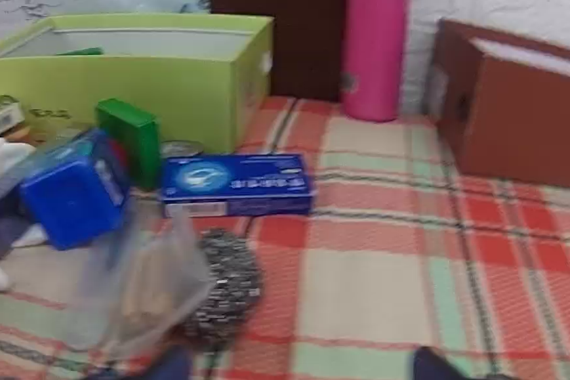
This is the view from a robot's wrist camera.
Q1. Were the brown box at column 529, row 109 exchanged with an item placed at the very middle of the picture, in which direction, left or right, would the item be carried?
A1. right

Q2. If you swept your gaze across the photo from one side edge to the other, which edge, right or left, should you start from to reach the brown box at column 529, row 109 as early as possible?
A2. right

